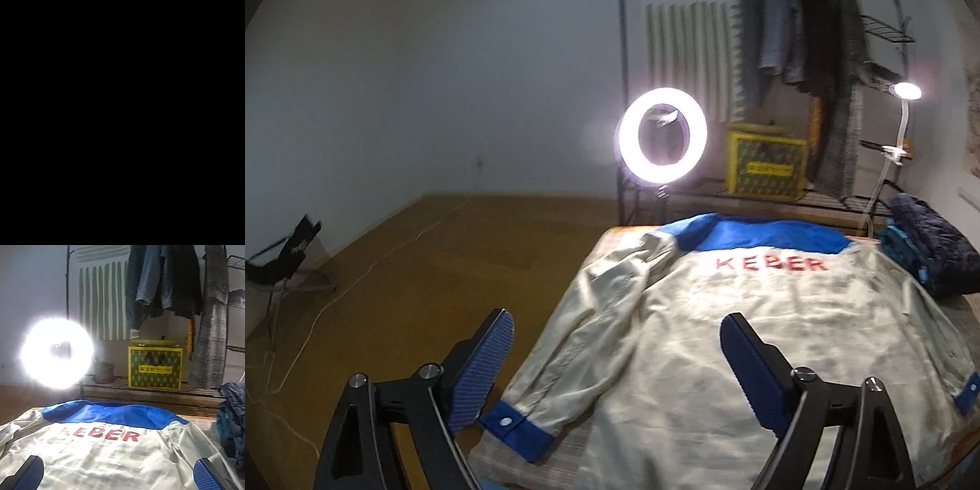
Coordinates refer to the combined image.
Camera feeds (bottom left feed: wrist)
The point at (233, 475) — depth, in inches?
12.3
Straight-line distance, the point at (240, 342) to the point at (42, 348), in inches?
52.3
How far is the point at (53, 412) from me, looking through this camera, in inches?
25.3
Range to the point at (116, 326), in inches?
47.2
The point at (202, 432) and the point at (53, 412): distance, in inches?
20.7
